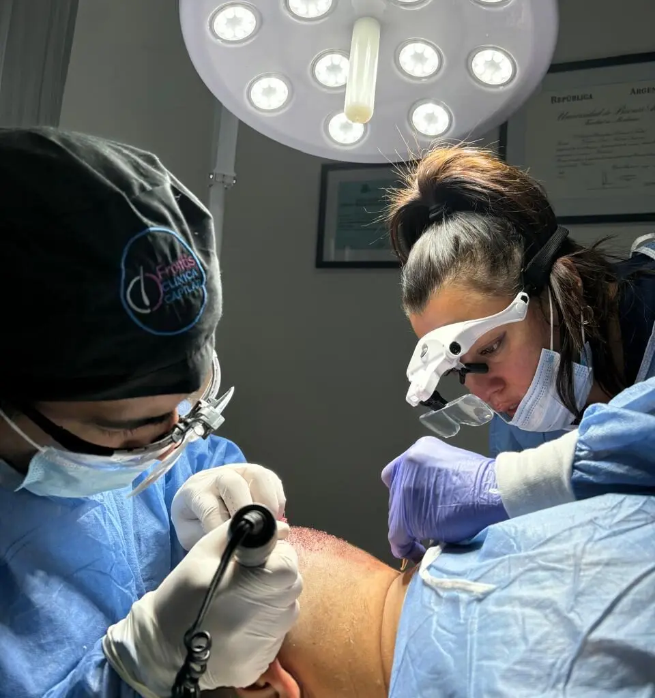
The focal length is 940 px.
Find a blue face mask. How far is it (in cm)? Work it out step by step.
Position in the image: (546, 389)
Endpoints: (535, 430), (584, 324)
Apparent size = √((584 - 535)² + (430 - 324)²) = 117 px
True size ≈ 11.4 cm
Distance from the camera = focal length × true size / apparent size = 940 × 11.4 / 117 = 91.6 cm
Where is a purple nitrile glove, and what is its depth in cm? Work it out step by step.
Position in the image: (439, 496)
Endpoints: (389, 520), (494, 469)
Apparent size = √((494 - 389)² + (520 - 469)²) = 117 px
True size ≈ 9.3 cm
Distance from the camera = focal length × true size / apparent size = 940 × 9.3 / 117 = 74.7 cm
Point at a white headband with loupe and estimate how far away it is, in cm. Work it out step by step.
Position in the image: (458, 343)
Endpoints: (421, 420), (561, 228)
Apparent size = √((561 - 421)² + (420 - 228)²) = 238 px
True size ≈ 22.7 cm
Distance from the camera = focal length × true size / apparent size = 940 × 22.7 / 238 = 89.7 cm
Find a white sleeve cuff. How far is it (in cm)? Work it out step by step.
Position in the image: (537, 476)
Endpoints: (503, 500), (576, 442)
Apparent size = √((576 - 503)² + (500 - 442)²) = 93 px
True size ≈ 7.1 cm
Distance from the camera = focal length × true size / apparent size = 940 × 7.1 / 93 = 71.8 cm
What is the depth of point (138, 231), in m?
0.681
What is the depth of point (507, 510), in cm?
71.8
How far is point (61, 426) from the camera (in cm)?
70.9
